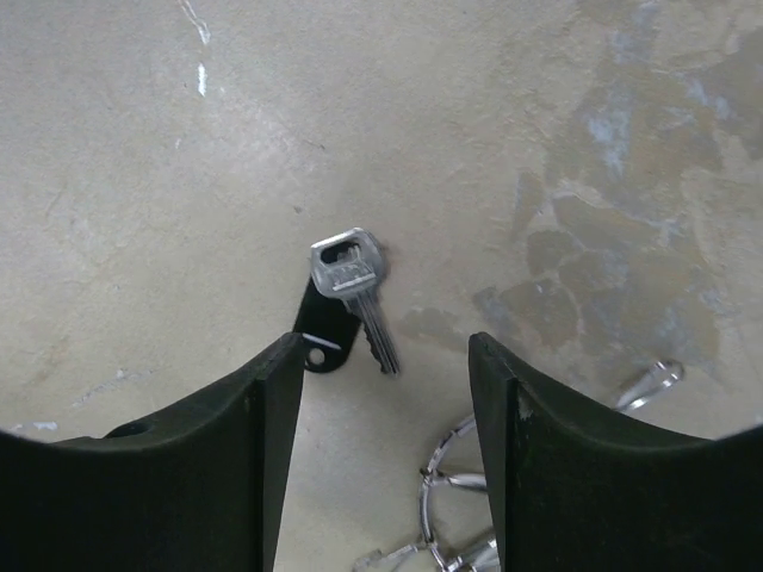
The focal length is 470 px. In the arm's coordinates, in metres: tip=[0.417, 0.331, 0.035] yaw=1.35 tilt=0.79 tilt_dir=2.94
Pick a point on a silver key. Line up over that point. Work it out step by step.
Silver key: at (348, 262)
Where the gripper would land: (387, 331)
Error right in the image: about -0.013 m
Error up in the image: about 0.024 m
Image right, in the arm's axes = (cos(yaw), sin(yaw)) = (cos(1.35), sin(1.35)) = (0.219, 0.976)
Image up, in the arm's axes = (-sin(yaw), cos(yaw)) = (-0.976, 0.219)
Move = error right * image right + error up * image up = -0.013 * (0.219, 0.976) + 0.024 * (-0.976, 0.219) = (-0.026, -0.007) m
New position = tip + move = (0.417, 0.331) + (-0.026, -0.007) = (0.391, 0.324) m
Distance to move = sqrt((-0.026)^2 + (-0.007)^2) = 0.027 m
Lined up already (within 0.02 m)? 0.027 >= 0.02, so no
